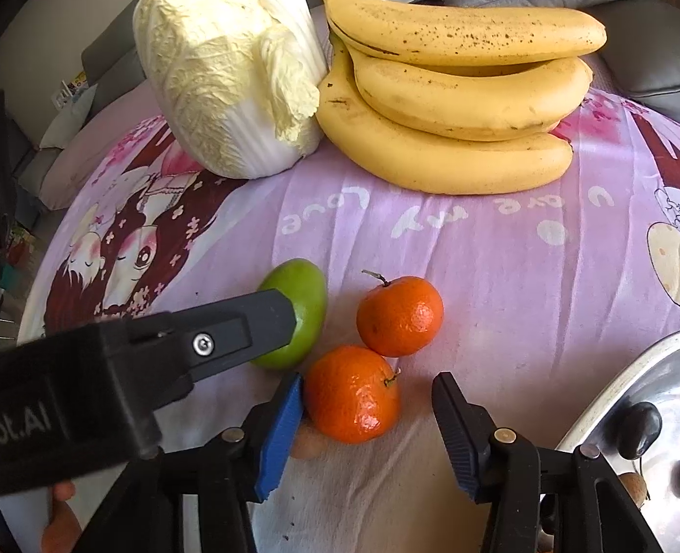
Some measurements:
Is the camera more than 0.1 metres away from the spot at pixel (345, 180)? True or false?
true
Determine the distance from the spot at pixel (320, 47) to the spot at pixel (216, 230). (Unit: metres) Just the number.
0.14
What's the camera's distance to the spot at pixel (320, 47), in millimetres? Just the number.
141
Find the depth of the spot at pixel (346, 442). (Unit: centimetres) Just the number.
10
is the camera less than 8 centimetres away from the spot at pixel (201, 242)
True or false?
false
